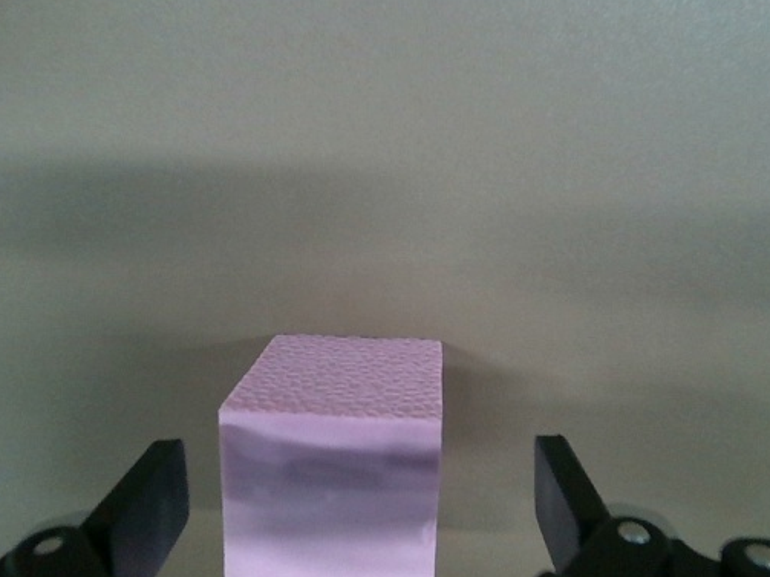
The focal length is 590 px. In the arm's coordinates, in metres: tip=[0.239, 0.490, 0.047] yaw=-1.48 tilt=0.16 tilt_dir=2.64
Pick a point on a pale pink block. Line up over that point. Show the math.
Pale pink block: pixel (331, 426)
Going straight down, the gripper lands at: (362, 446)
Gap right in the picture ≈ -0.006 m
Gap up in the picture ≈ 0.015 m
Picture right, in the arm's axes = (cos(yaw), sin(yaw)) = (cos(-1.48), sin(-1.48)) = (0.091, -0.996)
Picture up, in the arm's axes = (-sin(yaw), cos(yaw)) = (0.996, 0.091)
Move = gap right · picture right + gap up · picture up = -0.006 · (0.091, -0.996) + 0.015 · (0.996, 0.091) = (0.014, 0.007) m
Target = tip + move = (0.239, 0.490) + (0.014, 0.007) = (0.253, 0.497) m
Distance to move = √(0.014² + 0.007²) = 0.016 m
Lined up to begin with (within 0.02 m)? 0.016 < 0.02, so yes
